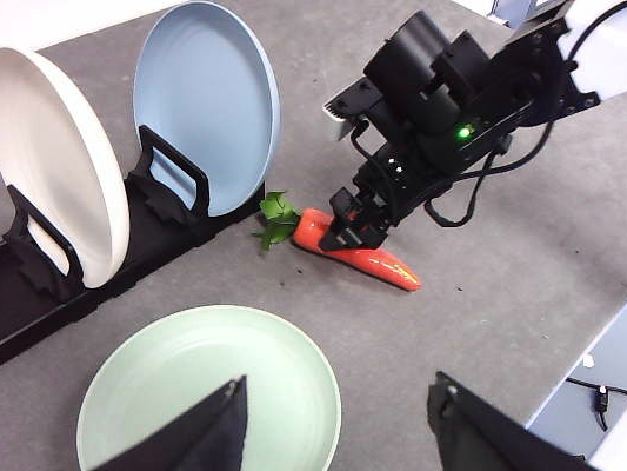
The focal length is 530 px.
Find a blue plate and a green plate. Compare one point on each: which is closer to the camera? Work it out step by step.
Blue plate: at (205, 88), depth ≈ 53.0 cm
Green plate: at (184, 356), depth ≈ 46.5 cm
Depths: 46.5 < 53.0
Closer: green plate
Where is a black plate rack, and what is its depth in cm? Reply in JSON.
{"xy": [14, 299], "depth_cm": 49.0}
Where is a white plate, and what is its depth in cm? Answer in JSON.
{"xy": [51, 144], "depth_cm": 46.4}
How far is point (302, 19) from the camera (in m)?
0.845
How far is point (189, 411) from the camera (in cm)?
10.9
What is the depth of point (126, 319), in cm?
49.4
